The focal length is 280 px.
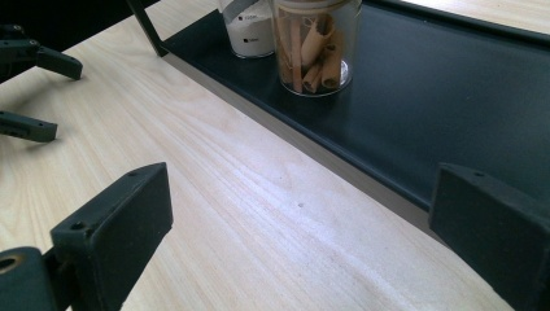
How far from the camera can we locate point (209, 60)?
0.931ft

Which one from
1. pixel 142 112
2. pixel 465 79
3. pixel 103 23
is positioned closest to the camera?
pixel 465 79

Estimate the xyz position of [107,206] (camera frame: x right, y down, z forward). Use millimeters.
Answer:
(-40, 12, 66)

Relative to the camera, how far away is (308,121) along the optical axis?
0.218 meters

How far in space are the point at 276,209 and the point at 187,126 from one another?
0.117 metres

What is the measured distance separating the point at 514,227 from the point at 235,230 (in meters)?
0.148

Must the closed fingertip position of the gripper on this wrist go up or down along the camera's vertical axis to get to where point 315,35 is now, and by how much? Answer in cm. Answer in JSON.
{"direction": "up", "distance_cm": 9.0}

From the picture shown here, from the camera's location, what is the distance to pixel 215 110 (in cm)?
25.6

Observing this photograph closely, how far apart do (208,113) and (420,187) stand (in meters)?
0.181

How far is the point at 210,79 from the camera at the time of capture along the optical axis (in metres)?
0.283

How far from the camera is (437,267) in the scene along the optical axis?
15.4 centimetres

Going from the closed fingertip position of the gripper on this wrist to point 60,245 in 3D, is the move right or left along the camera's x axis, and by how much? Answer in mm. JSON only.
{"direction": "left", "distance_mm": 53}

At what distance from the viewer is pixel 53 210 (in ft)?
0.711

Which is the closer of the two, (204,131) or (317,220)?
(317,220)

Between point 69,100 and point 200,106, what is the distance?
0.517ft

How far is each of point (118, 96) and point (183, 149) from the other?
118 millimetres

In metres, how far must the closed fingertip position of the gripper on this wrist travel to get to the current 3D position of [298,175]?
0.091

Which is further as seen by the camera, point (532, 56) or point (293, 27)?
point (532, 56)

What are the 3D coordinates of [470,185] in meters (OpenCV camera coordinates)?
(0.054, 0.009, 0.077)

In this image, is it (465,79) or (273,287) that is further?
(465,79)

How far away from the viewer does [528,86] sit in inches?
8.20

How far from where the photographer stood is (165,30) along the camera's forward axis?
361 mm

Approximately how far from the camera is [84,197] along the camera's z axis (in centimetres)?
21.9

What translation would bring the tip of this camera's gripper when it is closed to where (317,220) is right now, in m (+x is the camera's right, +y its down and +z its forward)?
(0.018, 0.036, 0.068)

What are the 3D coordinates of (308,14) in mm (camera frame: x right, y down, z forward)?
(22, -91, 182)

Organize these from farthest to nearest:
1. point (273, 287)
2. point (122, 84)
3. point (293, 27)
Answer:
point (122, 84) → point (293, 27) → point (273, 287)

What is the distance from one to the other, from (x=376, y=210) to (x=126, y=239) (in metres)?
0.150
